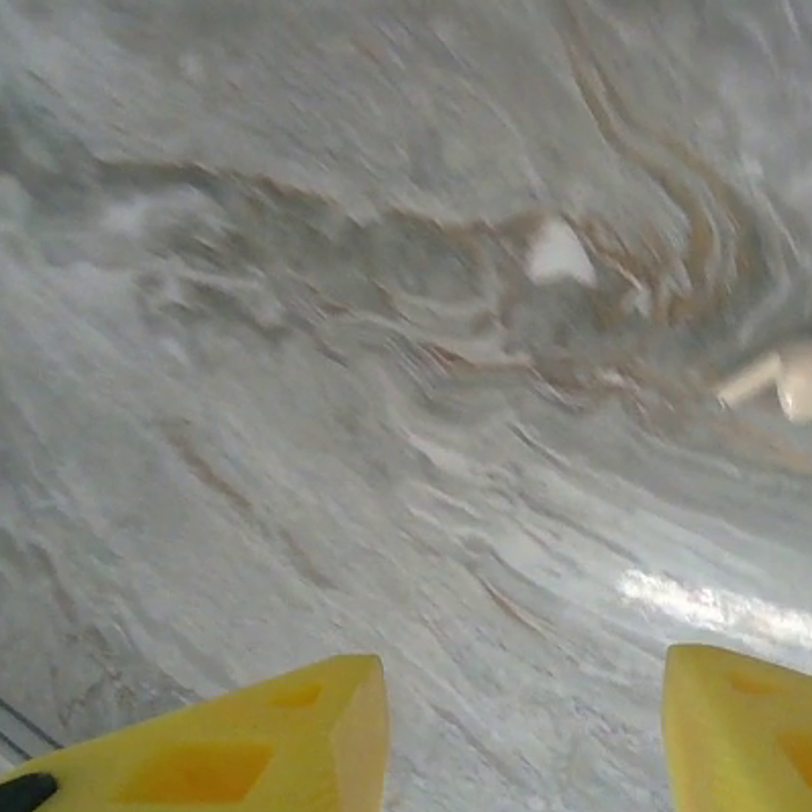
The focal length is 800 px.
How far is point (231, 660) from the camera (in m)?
0.36
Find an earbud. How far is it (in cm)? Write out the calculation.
Pixel: (806, 370)
Edges: (783, 343), (783, 413)
Size in the image = 413 - 343 = 70 px
Physical size ≈ 1.6 cm
Depth = focal length × physical size / size in the image = 800 × 1.6 / 70 = 18.3 cm
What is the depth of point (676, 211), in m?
0.20
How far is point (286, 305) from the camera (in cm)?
29.4
